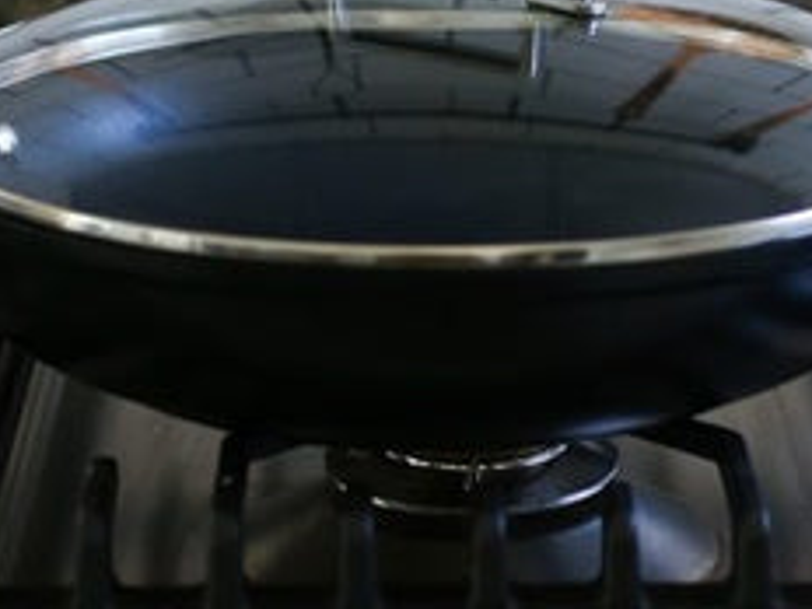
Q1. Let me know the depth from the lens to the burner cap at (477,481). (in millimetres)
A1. About 1106 mm

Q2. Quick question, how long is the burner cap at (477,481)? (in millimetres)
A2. About 78 mm

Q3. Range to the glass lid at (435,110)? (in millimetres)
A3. About 1079 mm

